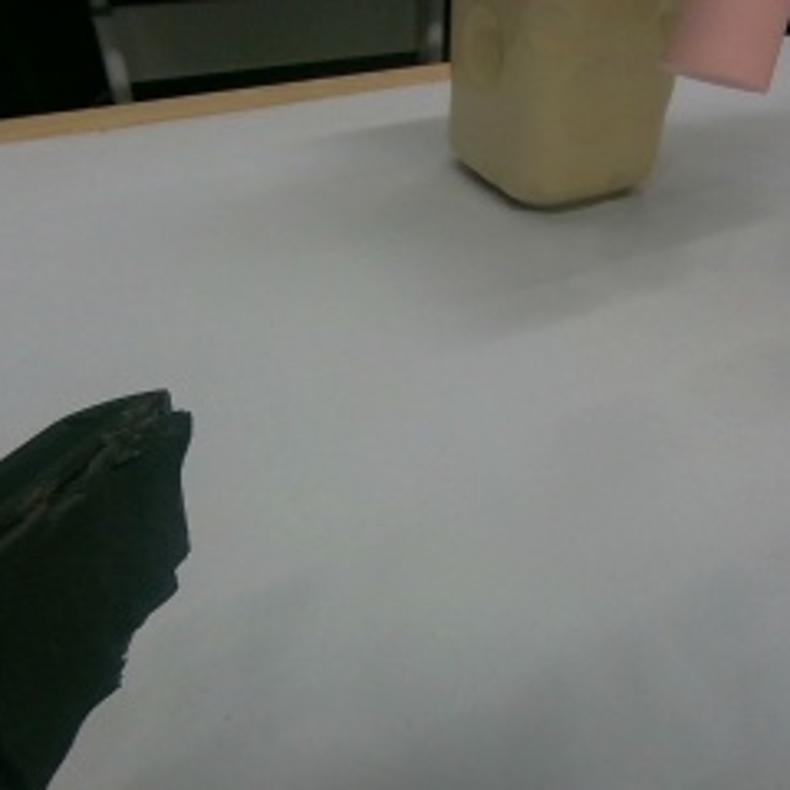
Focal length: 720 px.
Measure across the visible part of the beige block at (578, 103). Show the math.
Actual size ≈ 9.6 cm
Edges: (452, 103), (666, 103)
Size in pixels = 666 − 452 = 214 px
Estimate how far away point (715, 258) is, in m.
0.30
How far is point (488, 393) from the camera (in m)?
0.23
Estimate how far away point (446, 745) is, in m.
0.14
